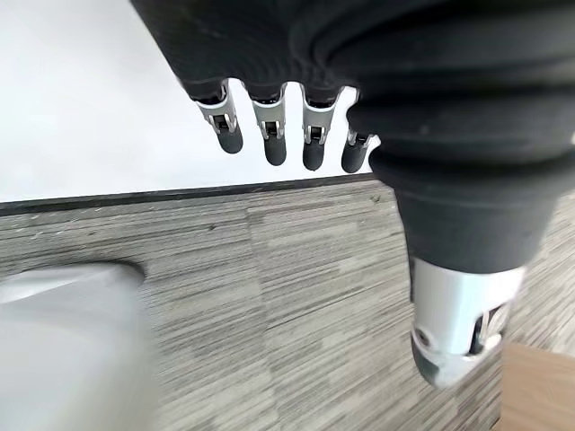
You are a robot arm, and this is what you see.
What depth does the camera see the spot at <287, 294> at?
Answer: 64.4 cm
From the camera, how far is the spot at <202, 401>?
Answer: 54.1 cm
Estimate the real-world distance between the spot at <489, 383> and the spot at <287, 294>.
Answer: 100.7 cm
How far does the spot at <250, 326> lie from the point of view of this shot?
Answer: 59.4 cm
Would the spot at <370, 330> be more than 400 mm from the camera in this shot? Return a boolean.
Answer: true
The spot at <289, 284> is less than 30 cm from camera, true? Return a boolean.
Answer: false
